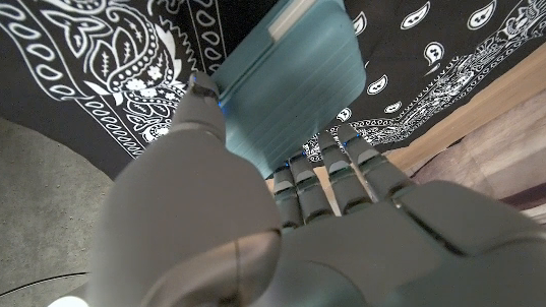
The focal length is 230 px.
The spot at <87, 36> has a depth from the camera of 126 millimetres.
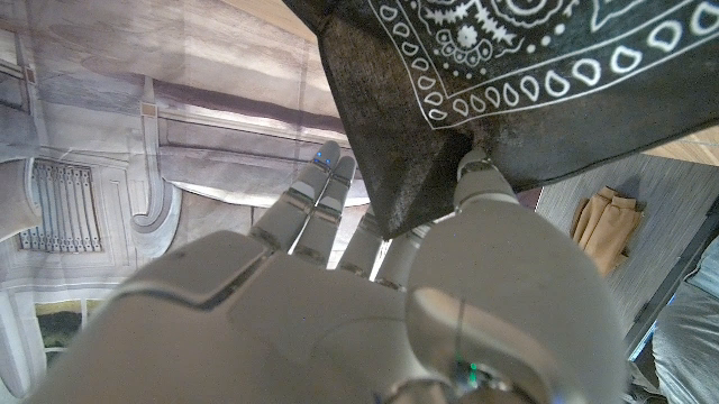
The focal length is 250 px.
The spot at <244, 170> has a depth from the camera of 619 millimetres.
